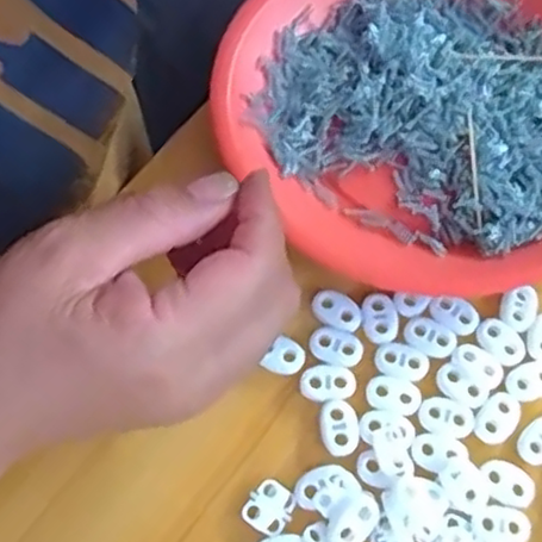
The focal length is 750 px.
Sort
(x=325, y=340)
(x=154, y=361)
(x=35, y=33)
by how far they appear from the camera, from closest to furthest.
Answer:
1. (x=154, y=361)
2. (x=35, y=33)
3. (x=325, y=340)

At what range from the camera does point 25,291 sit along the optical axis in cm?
21.9

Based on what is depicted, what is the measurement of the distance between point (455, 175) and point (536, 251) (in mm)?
52

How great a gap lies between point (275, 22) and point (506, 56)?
0.372 feet

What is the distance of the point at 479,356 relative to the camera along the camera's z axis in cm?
30.8

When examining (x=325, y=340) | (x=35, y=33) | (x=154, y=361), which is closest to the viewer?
(x=154, y=361)

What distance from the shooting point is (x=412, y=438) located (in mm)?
294

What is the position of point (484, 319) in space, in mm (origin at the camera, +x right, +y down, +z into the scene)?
(91, 21, 316)

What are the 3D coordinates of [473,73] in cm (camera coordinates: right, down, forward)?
(9.8, -9.6, 36.3)

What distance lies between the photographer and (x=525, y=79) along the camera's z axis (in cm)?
35.9

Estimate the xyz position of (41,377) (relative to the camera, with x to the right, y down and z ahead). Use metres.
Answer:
(-0.066, 0.031, 0.221)

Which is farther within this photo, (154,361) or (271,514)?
(271,514)

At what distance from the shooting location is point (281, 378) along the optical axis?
31.0cm

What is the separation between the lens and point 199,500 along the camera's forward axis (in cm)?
29.2

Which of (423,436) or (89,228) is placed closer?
(89,228)

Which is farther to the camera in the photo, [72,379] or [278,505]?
[278,505]

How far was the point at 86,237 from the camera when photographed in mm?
225

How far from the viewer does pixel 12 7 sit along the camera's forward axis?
0.264 m

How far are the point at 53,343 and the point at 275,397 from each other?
0.381 feet

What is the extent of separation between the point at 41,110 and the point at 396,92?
163 mm

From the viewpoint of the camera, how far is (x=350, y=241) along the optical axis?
336mm

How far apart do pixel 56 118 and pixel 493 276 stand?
18.7cm
